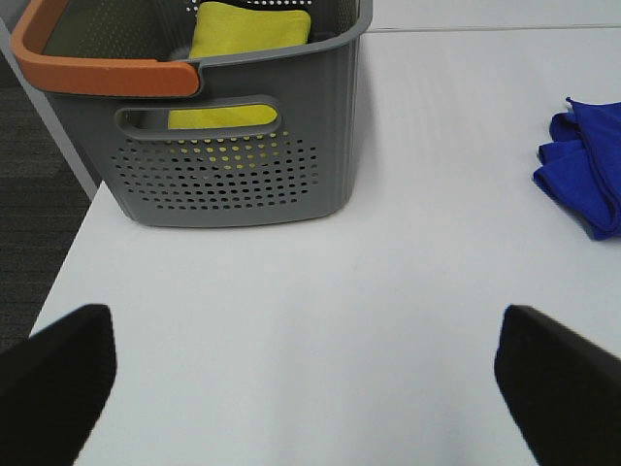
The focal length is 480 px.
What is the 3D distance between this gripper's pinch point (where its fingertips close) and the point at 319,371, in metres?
0.26

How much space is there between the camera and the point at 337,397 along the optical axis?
347 millimetres

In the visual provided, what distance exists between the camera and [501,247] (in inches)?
16.29

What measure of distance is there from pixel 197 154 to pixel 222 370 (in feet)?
0.55

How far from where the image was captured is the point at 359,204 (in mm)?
460

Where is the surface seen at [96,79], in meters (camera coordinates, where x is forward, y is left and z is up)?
(0.316, 0.139, 0.087)

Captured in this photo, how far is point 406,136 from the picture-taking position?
1.681ft

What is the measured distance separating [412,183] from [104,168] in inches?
11.04

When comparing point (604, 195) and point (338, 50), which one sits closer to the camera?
point (338, 50)

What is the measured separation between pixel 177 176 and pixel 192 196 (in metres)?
0.03

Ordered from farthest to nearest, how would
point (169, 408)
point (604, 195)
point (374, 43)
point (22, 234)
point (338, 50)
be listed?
point (22, 234) → point (374, 43) → point (604, 195) → point (169, 408) → point (338, 50)

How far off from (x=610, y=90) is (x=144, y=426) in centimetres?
56.5

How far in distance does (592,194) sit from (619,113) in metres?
0.12

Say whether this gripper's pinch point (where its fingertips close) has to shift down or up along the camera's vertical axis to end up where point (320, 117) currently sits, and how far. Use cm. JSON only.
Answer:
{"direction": "up", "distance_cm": 10.0}

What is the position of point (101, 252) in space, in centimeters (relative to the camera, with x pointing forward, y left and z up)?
(45.3, 19.5, -3.9)

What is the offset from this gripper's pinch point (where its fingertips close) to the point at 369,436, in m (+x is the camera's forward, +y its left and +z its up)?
(0.207, -0.041, -0.121)

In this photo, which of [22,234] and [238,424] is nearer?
[238,424]

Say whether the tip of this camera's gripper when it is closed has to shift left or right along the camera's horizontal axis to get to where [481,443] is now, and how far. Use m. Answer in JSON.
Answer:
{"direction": "right", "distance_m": 0.114}

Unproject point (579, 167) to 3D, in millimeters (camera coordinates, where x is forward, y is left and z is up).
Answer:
(434, -243, 40)

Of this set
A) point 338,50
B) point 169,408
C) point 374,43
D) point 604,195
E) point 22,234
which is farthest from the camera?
point 22,234

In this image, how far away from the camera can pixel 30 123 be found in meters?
1.85

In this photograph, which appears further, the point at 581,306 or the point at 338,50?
the point at 581,306

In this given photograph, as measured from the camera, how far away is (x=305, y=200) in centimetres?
42.4

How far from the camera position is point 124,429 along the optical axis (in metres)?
0.35

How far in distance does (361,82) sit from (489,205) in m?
0.23

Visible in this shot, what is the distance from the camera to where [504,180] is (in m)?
0.46

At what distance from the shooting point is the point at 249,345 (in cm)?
38.0
